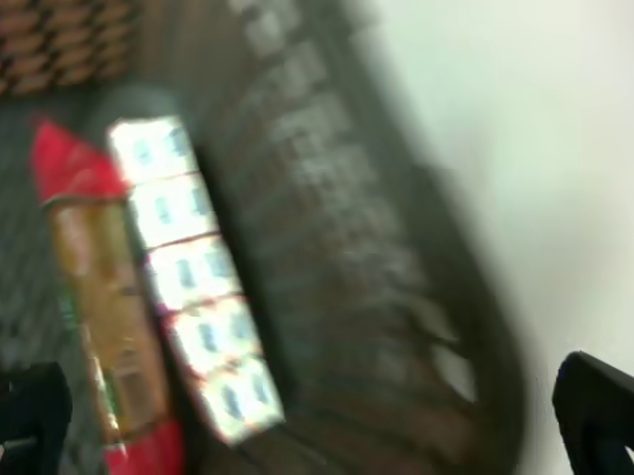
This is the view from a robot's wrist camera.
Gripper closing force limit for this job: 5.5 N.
1. What distance separates the point at 598,401 from the camera in m?
0.078
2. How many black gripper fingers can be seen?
Two
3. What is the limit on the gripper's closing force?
5.5 N
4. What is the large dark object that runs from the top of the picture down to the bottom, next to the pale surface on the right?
A dark woven basket
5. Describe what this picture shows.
A blurry close-up looks into a dark woven basket on a pale surface, with a red-ended wrapped item and a white strip of segments inside, and black gripper fingers at the lower corners.
6. Report the depth value at the packet seen at 102,304. (in m)
0.328
